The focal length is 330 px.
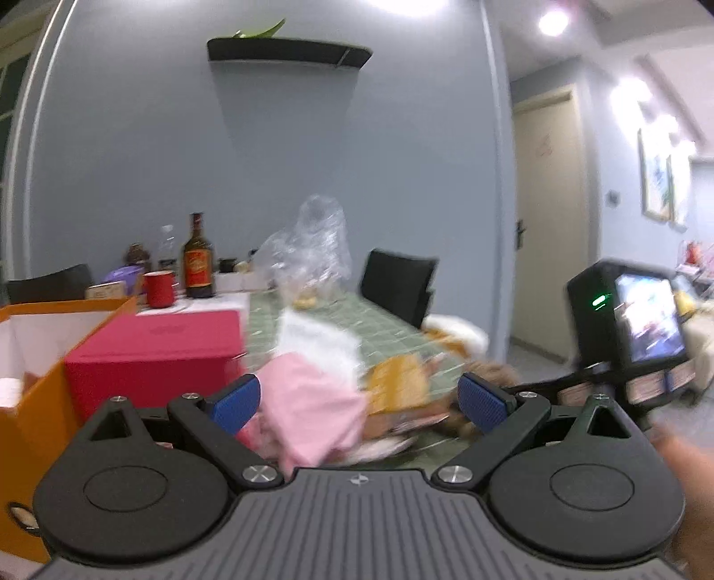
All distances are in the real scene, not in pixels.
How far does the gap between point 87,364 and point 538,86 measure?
3164mm

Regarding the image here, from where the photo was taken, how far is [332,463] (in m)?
0.232

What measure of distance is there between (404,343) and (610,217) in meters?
2.367

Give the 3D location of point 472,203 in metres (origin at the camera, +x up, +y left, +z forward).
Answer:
(0.427, -0.503, 1.377)

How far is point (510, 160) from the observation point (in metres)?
1.407

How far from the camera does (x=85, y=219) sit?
85.4 cm

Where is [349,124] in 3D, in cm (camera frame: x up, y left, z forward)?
(65.0, 3.2, 112.0)

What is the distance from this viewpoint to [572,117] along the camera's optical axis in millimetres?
1915

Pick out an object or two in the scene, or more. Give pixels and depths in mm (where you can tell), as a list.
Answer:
- carton [31,402]
- box [156,353]: 154 mm

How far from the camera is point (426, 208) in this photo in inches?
51.14

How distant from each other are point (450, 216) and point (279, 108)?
810mm

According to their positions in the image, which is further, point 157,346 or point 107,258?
point 107,258

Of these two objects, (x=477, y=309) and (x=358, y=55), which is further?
(x=477, y=309)

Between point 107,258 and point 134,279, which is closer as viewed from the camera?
point 134,279

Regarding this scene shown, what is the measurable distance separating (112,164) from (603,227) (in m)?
2.834

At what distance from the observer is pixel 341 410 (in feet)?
0.860

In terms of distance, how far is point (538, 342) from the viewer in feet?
8.540

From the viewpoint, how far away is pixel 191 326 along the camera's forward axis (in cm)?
20.2
